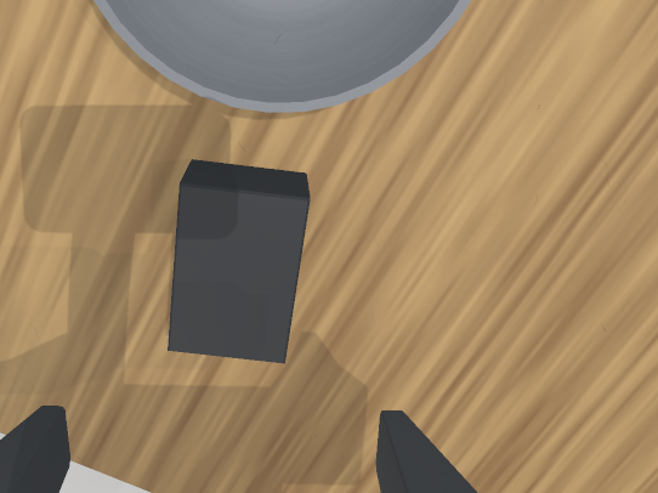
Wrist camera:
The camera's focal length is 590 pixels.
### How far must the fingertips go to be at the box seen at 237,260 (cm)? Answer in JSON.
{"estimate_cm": 7.1}

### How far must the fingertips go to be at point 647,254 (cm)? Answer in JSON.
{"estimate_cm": 18.6}

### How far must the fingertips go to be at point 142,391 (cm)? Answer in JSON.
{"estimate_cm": 12.7}

